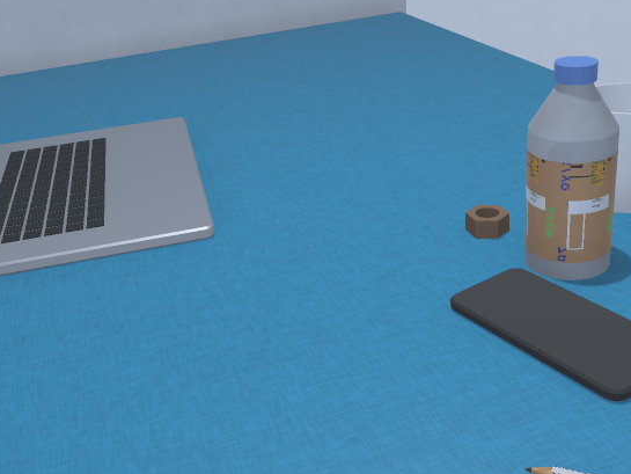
Measure the spot at (254, 4) to the bottle at (571, 176), straight line. Report lengths in millimetres.
1004 millimetres
The spot at (67, 143) — depth (millimetres)?
990 millimetres
dist the nut at (488, 221) to the spot at (518, 345) (millimetres)?
165 millimetres
distance the spot at (82, 162) and the spot at (139, 121)
Report lengths in millimetres.
182 millimetres
Is the camera closer to the bottle at (571, 176) than to the nut at (488, 221)? Return a boolean.
True
Depth ordering question: the spot at (6, 39) in front of the spot at (139, 121) relative to the camera? Return a boolean.
False
Camera distance of the spot at (82, 162) (millimetres)?
919 millimetres
